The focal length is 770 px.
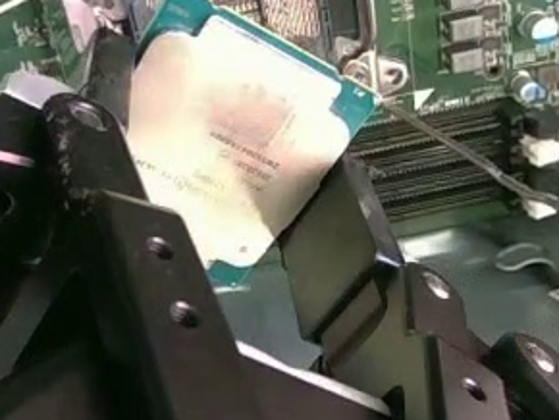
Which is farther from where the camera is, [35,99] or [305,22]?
[305,22]

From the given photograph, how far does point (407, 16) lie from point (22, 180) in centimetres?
16.7

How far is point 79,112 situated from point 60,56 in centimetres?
13.1

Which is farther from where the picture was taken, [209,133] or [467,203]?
[467,203]

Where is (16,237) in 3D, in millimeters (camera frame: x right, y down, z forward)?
(-37, 4, 105)

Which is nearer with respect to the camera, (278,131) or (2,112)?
(2,112)

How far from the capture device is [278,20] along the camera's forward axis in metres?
0.232

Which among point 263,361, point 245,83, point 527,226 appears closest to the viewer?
point 263,361

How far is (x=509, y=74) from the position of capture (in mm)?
257

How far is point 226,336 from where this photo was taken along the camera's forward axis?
8.0 cm

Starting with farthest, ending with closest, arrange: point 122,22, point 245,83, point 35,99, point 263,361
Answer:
1. point 122,22
2. point 245,83
3. point 35,99
4. point 263,361

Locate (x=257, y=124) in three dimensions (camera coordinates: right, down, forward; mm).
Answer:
(-4, -16, 142)

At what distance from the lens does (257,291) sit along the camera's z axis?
27.3cm

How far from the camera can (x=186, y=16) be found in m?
0.131

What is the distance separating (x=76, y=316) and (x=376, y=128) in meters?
0.186

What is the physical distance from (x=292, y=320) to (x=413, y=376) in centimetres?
15.9

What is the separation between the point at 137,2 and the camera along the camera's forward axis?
221 mm

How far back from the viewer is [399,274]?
0.126 metres

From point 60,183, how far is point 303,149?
0.203 feet

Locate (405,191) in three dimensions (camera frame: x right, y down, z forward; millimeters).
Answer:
(43, -7, 274)

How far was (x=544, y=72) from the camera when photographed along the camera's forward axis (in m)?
0.256

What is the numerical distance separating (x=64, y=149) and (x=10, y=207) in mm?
13

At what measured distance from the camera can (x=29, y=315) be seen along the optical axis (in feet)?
0.305
